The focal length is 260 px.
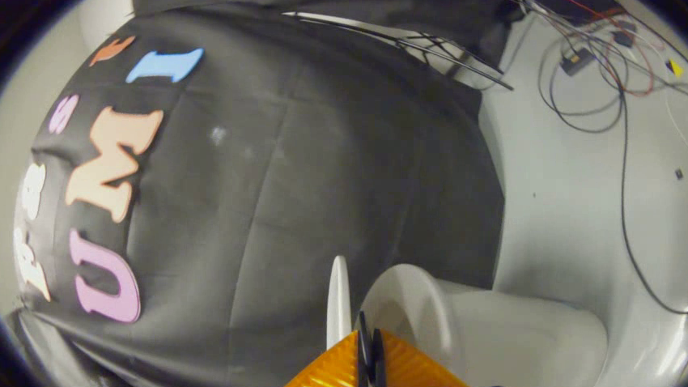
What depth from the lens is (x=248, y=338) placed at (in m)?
0.499

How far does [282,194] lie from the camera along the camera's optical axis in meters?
0.546

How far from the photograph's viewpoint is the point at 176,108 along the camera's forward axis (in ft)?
1.803

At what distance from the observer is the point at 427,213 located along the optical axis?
0.591 metres

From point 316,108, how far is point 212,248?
431mm

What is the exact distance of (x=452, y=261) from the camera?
0.582 metres

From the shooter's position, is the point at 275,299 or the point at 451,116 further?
the point at 451,116

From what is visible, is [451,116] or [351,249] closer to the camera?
[351,249]

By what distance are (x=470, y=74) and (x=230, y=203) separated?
1011 millimetres

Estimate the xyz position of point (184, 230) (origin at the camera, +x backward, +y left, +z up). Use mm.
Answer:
(-518, 375, -87)

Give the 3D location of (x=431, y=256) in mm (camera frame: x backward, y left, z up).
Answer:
(-578, -205, -169)

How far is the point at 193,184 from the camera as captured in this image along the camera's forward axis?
53.2 cm

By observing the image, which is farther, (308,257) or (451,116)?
(451,116)

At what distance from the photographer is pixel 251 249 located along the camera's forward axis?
1.731 ft

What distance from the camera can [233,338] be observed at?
494mm

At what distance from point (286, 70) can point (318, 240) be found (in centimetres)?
48.7

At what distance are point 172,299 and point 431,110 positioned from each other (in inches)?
34.62

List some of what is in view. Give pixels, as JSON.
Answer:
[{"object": "toilet bowl", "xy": [490, 332]}, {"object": "lid", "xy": [338, 300]}]
